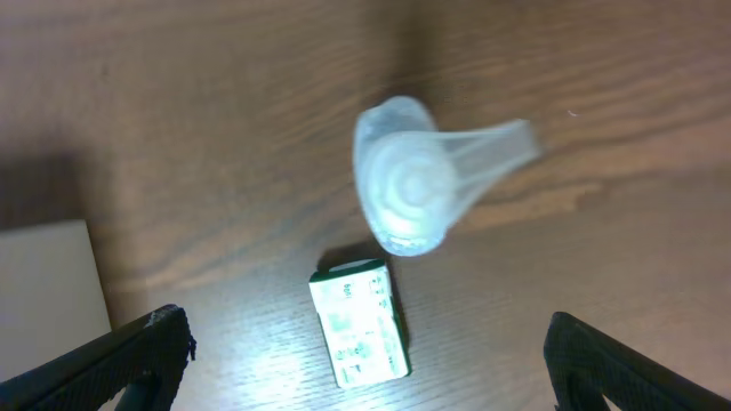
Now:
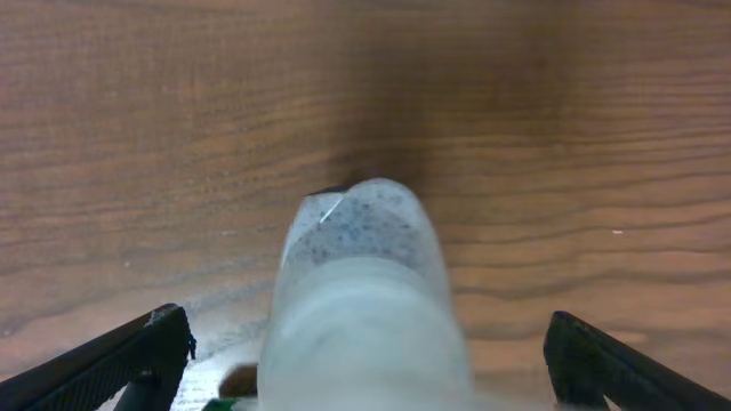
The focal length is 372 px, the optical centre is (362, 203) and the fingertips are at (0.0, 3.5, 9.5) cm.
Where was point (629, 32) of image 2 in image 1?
out of view
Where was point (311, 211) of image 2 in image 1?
[363, 120]
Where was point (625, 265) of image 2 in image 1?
[581, 136]
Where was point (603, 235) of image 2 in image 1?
[563, 118]
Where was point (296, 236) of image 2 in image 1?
[360, 136]
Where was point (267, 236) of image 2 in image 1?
[329, 161]
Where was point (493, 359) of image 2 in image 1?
[495, 217]
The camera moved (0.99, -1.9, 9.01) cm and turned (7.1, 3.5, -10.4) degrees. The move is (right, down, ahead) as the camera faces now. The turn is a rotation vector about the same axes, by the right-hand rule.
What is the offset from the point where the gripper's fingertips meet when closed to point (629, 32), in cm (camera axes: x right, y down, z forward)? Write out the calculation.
In image 1: out of view, so can't triangulate
Depth by eye ~ 19.5 cm
Right of the camera ~ 14.2 cm
Down from the camera ~ -9.1 cm
Offset = (right, down, depth) - fingertips = (14.2, -9.1, 19.5) - (0.0, 3.5, 9.5) = (14.2, -12.6, 10.0) cm
Between the fingers? no
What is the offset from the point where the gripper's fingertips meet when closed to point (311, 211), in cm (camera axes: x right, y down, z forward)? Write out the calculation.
In image 1: (363, 120)
Lens distortion: small
Without the rotation = (363, 120) rotated by (-7.1, -3.5, 10.4) degrees = (351, 167)
Parallax in y = 167 - 211 = -44 px
Pixels from centre = 167 - 203 = -36 px
Depth = (focal length * move down - pixels from centre * move ahead) / parallax = (372 * (-1.9) - (-36) * 9.01) / (-44) = (-706.8 - (-324.36)) / (-44) = -382.44 / (-44) = 8.7 cm
Right of the camera = (x - centre x) * depth / focal length = (311 - 362) * 8.7 / 372 = -1.2 cm
Down from the camera = (y - centre y) * depth / focal length = (211 - 203) * 8.7 / 372 = 0.2 cm
Offset = (right, down, depth) - fingertips = (-1.2, 0.2, 8.7) - (0.0, 3.5, 9.5) = (-1.2, -3.3, -0.8) cm
Between the fingers? no
